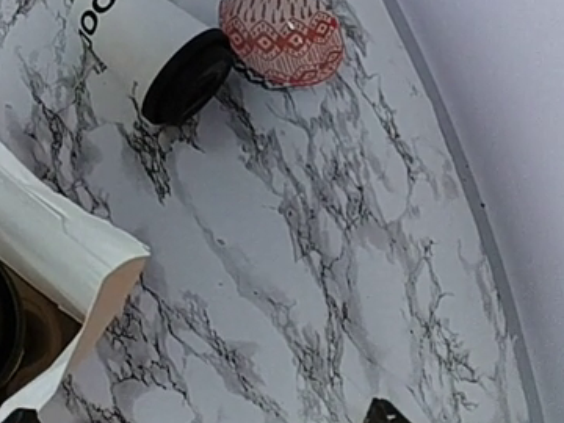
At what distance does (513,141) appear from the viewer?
53.0 centimetres

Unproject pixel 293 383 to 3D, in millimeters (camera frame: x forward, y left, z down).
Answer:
(417, -12, 136)

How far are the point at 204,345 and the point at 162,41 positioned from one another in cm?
22.5

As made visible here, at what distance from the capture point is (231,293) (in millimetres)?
416

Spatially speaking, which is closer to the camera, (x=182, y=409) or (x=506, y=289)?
(x=182, y=409)

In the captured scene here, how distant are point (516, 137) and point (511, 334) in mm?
204

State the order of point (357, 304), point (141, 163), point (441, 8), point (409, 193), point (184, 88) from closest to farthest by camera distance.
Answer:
point (184, 88)
point (141, 163)
point (357, 304)
point (409, 193)
point (441, 8)

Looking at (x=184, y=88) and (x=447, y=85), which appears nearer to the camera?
(x=184, y=88)

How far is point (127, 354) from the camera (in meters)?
0.37

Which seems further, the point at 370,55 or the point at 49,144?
the point at 370,55

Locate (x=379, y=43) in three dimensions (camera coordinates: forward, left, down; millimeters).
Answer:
(570, -111, -182)

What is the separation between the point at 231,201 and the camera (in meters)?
0.44

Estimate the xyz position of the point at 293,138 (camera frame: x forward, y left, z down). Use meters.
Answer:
(0.483, -0.011, -0.065)

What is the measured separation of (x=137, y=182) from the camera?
1.338 ft

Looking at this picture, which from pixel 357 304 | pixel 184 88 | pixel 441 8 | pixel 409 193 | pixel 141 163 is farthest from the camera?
pixel 441 8

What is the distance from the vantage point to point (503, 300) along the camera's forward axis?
542mm

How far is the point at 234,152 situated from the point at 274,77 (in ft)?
0.28

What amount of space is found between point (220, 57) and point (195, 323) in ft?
0.65

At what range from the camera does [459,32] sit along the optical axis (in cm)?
55.7

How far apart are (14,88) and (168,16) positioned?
0.14m

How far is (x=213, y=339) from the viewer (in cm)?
40.0

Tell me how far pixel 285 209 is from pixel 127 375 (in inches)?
7.42

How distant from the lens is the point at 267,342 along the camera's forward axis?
0.42 m
